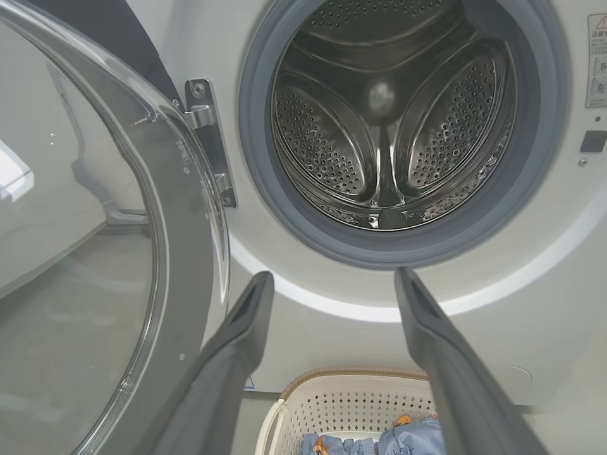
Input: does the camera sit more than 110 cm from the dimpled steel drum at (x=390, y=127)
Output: no
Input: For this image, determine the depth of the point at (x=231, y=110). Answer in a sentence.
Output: I'd estimate 35.0 cm.
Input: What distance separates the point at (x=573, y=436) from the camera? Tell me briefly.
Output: Looks like 44.6 cm.
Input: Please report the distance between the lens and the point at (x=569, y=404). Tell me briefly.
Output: Around 49.1 cm.
